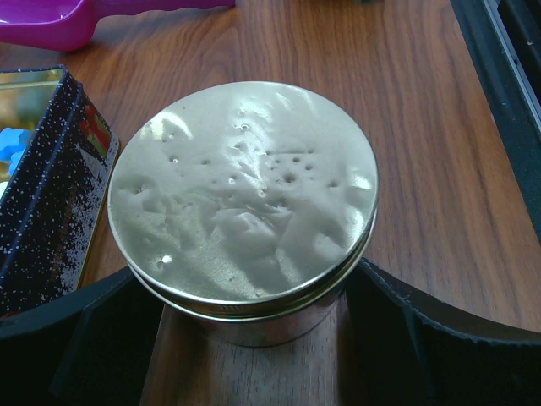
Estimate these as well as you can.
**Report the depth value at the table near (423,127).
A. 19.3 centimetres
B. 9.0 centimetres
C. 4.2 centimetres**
A.

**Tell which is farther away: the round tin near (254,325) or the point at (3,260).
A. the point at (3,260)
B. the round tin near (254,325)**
A.

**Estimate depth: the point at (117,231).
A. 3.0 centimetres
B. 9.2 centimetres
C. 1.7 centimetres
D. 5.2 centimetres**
B.

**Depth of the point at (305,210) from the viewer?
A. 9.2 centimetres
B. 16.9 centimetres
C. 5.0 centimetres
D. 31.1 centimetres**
A.

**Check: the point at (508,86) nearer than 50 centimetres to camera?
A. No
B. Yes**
B.

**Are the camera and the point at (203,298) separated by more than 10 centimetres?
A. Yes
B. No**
B.

